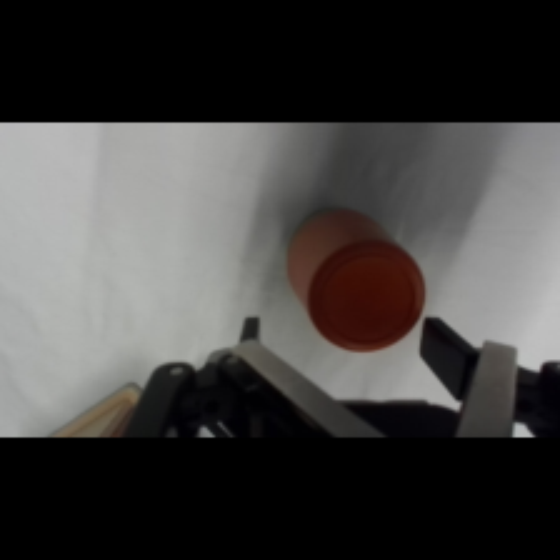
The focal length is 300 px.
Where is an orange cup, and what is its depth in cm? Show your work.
Position in the image: (361, 291)
Edges: (312, 322), (393, 241)
Span in the image = sqrt((393 - 312)^2 + (322 - 241)^2) = 115 px
Physical span: about 6.1 cm
Depth = focal length * physical span / span in the image = 300 * 6.1 / 115 = 15.9 cm
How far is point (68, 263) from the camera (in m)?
0.246
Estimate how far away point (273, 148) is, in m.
0.219
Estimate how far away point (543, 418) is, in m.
0.100
